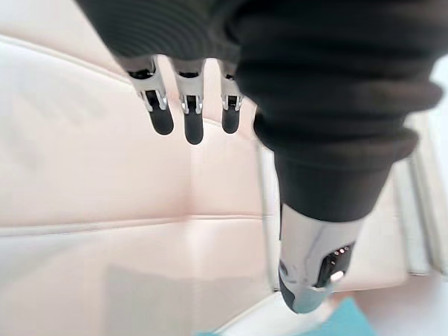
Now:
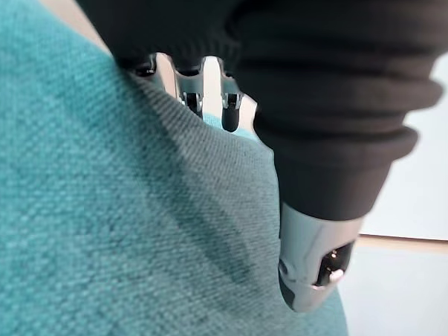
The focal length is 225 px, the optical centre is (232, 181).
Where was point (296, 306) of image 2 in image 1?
on the gripper
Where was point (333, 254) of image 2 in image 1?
on the gripper
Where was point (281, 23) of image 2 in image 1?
on the gripper
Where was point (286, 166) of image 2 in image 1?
on the gripper
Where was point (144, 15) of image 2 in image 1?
on the gripper
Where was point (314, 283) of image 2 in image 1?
on the gripper
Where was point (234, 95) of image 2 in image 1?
on the gripper
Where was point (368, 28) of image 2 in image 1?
on the gripper
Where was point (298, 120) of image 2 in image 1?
on the gripper
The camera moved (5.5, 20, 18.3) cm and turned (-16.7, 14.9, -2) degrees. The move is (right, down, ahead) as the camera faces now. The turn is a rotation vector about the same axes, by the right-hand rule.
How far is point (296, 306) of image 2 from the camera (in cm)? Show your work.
Match in image 1: it moves with the camera, so can't triangulate
Estimated depth ≈ 9.8 cm
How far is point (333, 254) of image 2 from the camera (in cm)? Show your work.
Match in image 1: it moves with the camera, so can't triangulate
Estimated depth ≈ 8.2 cm
